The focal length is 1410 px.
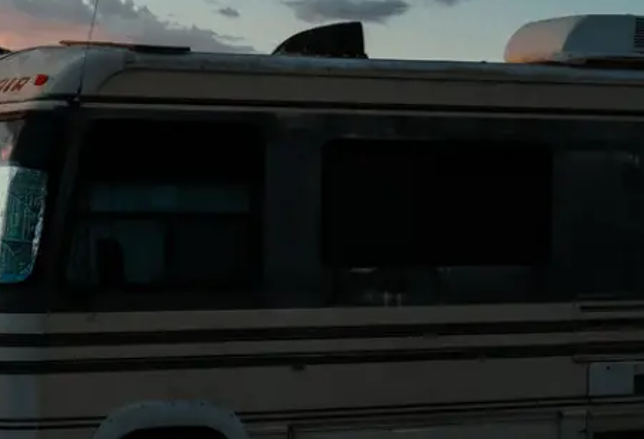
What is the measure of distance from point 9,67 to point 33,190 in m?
0.88

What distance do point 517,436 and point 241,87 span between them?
2.53m

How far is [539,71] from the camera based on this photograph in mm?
8231

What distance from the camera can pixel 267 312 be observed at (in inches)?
296

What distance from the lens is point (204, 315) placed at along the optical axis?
7.40m

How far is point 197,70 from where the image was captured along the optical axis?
7.47m

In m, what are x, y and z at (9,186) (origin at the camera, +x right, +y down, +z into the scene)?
(-1.61, -0.17, 7.24)

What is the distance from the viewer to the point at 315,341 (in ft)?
24.9

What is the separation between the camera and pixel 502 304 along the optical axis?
8022 mm

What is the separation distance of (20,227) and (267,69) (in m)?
1.58

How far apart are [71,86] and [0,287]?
109cm

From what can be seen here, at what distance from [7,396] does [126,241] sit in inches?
39.5

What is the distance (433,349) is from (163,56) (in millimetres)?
2197

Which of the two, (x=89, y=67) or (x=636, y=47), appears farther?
(x=636, y=47)

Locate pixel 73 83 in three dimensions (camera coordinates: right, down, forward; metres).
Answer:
(-1.27, -0.70, 7.21)

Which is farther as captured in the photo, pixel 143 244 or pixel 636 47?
pixel 636 47

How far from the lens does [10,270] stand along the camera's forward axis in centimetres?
712

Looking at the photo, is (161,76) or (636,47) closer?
(161,76)

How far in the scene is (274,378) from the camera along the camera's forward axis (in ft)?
24.6

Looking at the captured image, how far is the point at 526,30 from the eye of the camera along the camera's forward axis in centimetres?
930

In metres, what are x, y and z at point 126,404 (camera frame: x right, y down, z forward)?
(-1.01, 0.95, 7.22)
